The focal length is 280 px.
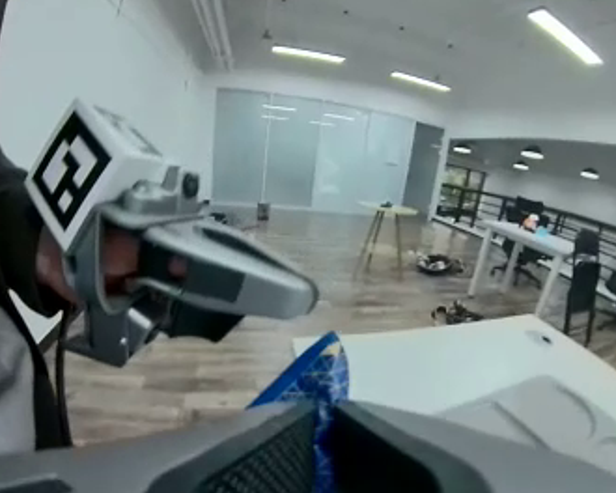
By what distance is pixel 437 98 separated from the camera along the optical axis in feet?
17.693

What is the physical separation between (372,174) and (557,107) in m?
3.603

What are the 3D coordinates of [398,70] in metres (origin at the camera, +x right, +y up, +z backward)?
(1.745, 3.565, -5.006)

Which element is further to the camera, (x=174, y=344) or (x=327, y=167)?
(x=327, y=167)

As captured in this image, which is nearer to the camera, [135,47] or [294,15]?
[135,47]

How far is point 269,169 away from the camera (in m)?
5.523

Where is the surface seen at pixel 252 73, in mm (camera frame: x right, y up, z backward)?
(-1106, 3370, -5070)

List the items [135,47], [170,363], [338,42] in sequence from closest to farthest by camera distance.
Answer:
[170,363]
[135,47]
[338,42]

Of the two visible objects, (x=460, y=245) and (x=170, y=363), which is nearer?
(x=170, y=363)

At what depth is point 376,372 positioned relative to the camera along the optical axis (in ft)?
1.205

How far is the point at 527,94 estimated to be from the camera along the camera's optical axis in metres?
3.692

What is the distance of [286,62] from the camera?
5061 mm

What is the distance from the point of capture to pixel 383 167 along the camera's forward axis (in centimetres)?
572.2

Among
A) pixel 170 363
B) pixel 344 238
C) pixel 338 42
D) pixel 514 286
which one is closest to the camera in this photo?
pixel 170 363

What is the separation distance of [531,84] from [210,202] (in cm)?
625.5

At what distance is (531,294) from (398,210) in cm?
183.9

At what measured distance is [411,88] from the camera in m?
5.331

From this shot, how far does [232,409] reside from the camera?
3.678 feet

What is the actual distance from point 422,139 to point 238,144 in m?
3.823

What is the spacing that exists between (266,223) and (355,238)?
1.419 metres

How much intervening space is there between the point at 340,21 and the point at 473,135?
340.6 centimetres

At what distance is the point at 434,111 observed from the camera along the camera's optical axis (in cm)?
548.1

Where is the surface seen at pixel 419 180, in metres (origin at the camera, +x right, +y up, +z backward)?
(2.392, 1.468, -5.784)
